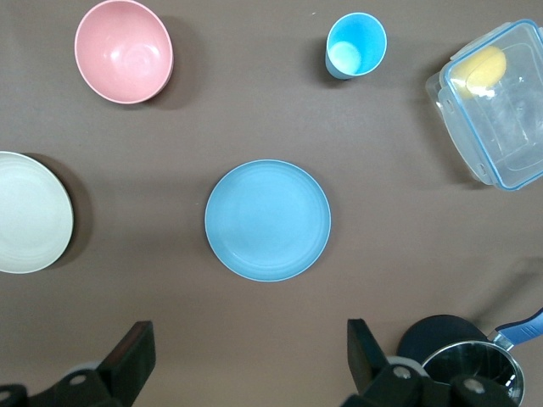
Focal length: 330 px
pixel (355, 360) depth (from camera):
0.133 metres.
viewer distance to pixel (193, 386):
0.598 metres.
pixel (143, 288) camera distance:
0.565 metres.
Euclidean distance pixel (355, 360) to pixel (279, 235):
0.410 metres.
